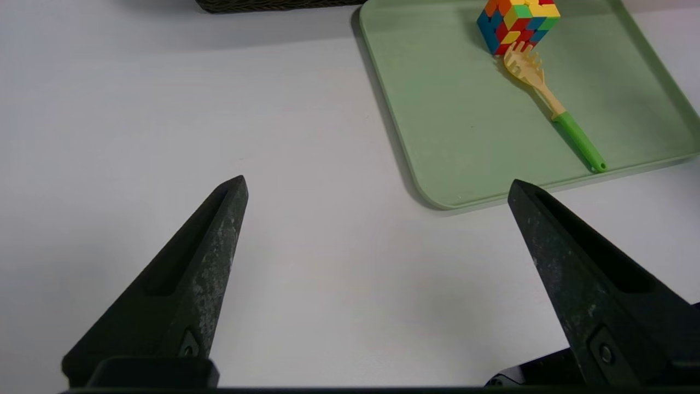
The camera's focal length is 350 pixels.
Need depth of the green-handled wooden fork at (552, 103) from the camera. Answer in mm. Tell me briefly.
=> Looks like 388 mm.
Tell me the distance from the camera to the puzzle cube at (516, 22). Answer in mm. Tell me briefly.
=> Roughly 374 mm.
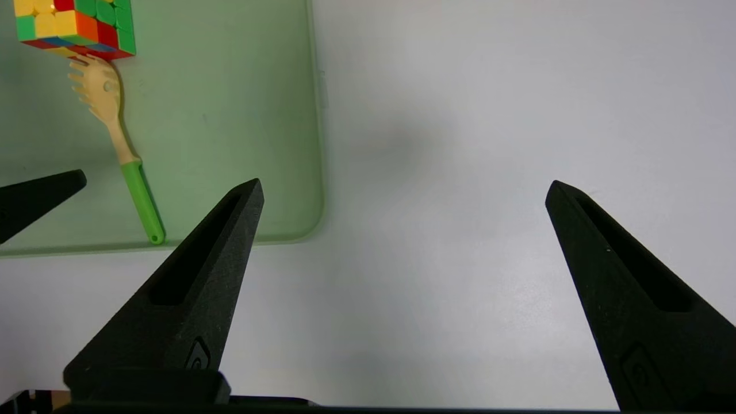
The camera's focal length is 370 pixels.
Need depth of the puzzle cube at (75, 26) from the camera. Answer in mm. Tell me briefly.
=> Looks like 280 mm.
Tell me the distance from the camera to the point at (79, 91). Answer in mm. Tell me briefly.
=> Roughly 342 mm.
